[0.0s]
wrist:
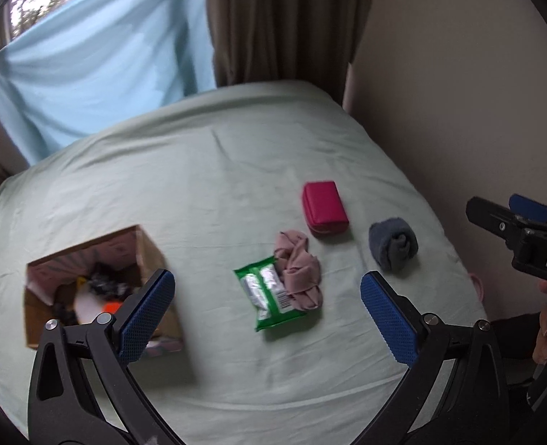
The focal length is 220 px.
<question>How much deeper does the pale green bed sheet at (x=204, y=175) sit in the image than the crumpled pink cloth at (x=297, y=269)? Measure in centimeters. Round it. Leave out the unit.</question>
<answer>15</answer>
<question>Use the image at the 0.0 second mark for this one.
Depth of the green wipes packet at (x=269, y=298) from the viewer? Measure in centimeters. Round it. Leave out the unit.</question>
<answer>27</answer>
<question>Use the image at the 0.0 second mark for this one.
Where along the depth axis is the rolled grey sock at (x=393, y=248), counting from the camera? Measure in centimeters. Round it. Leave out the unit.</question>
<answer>29</answer>
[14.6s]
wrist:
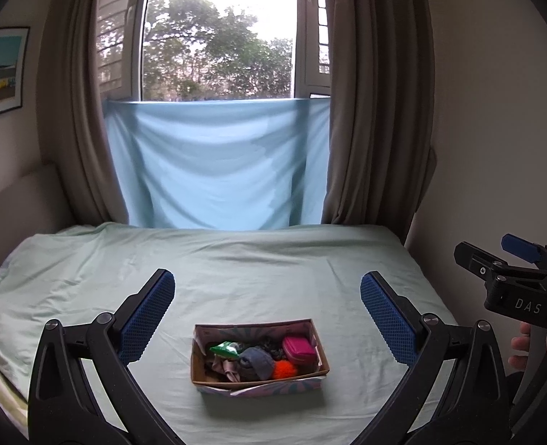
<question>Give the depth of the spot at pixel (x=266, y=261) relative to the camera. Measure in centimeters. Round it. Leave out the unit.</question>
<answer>87</answer>
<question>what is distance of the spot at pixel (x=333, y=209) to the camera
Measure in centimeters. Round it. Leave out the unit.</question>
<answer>101</answer>
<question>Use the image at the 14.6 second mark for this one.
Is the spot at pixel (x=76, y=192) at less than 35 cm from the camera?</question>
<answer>No</answer>
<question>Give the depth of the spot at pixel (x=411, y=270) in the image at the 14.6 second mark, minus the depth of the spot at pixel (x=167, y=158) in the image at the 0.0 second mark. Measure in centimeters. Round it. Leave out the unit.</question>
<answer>33</answer>
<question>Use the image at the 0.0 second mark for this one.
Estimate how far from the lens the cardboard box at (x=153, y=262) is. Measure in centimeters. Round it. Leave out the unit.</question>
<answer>28</answer>
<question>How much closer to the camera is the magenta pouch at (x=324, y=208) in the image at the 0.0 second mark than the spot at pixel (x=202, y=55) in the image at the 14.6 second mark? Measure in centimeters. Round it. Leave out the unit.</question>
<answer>52</answer>
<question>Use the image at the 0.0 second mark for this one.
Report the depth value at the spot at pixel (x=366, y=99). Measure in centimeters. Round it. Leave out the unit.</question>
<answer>67</answer>
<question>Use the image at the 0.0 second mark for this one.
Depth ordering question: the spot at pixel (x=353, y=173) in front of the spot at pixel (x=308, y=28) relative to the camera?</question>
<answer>Yes</answer>
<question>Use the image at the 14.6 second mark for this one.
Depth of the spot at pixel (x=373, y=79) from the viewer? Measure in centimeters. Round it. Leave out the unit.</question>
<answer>70</answer>
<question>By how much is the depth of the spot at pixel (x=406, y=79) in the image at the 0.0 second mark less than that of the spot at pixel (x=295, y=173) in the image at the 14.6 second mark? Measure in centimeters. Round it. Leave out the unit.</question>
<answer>66</answer>
